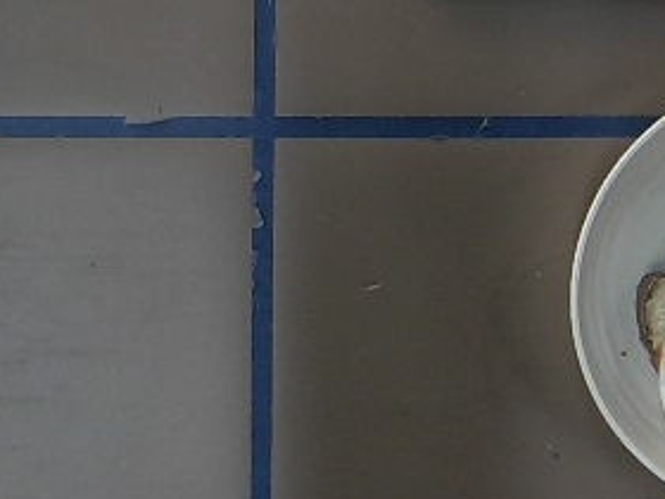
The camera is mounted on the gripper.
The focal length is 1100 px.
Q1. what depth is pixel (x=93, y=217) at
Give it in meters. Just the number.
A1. 0.501

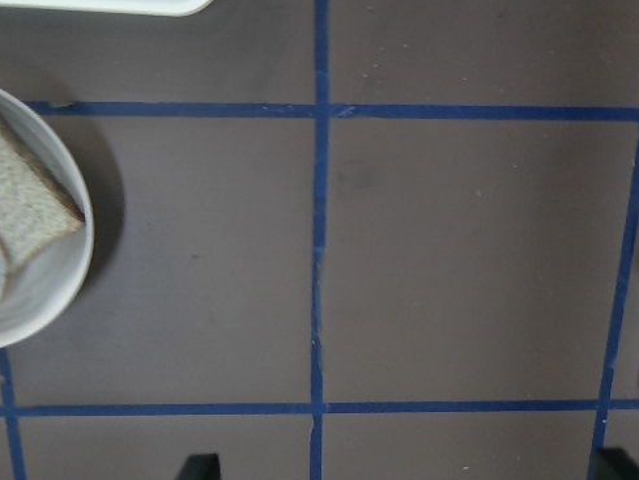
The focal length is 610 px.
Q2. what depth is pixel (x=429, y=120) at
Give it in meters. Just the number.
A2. 0.436

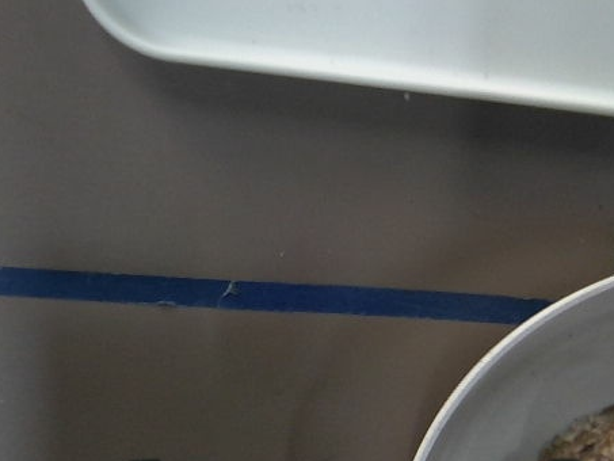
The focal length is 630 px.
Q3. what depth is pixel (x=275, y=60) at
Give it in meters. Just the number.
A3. 0.199

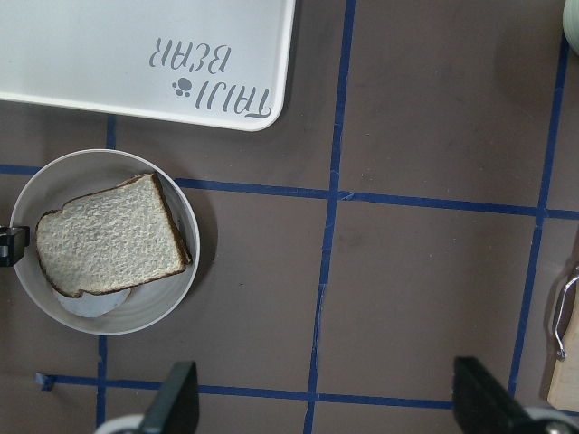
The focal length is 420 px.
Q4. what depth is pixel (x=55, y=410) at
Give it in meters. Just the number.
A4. 0.490

